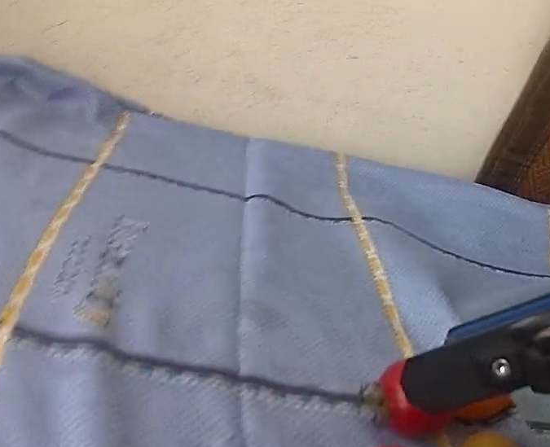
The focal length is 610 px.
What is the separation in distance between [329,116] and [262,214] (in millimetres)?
146

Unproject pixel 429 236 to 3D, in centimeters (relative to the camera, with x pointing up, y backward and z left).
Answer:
(-0.8, -39.3, -10.1)

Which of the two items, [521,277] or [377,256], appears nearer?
[377,256]

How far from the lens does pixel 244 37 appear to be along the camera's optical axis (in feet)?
1.394

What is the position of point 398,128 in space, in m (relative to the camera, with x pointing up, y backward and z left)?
(0.075, -0.460, -0.092)

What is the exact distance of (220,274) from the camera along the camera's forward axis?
0.268m

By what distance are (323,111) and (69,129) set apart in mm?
186

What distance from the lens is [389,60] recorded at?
17.15 inches

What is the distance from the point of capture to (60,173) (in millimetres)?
320

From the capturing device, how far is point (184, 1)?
0.411 m

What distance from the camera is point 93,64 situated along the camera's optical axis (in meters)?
0.427

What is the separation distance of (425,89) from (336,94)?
68 mm

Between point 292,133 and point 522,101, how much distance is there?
0.579 feet

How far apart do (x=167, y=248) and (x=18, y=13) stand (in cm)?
25.6

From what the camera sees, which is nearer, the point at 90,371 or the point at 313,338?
the point at 90,371

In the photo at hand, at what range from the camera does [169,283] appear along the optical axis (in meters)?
0.250

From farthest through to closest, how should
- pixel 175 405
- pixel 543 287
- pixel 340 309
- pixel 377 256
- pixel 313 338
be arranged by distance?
1. pixel 543 287
2. pixel 377 256
3. pixel 340 309
4. pixel 313 338
5. pixel 175 405

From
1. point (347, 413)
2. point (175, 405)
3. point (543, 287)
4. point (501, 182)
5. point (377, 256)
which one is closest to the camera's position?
point (175, 405)

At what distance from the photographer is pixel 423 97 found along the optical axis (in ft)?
1.473

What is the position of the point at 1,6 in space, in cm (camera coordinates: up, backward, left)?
(16.7, -39.8, 20.6)

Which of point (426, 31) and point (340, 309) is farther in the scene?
point (426, 31)

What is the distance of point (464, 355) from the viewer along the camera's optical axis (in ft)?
0.514

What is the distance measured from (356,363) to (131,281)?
0.098m
